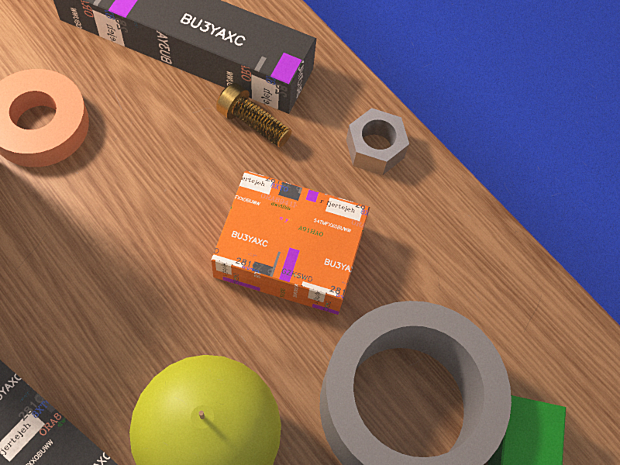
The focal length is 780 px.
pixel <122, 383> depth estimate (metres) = 0.486
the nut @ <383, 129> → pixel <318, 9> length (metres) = 1.049
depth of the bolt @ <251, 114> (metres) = 0.551
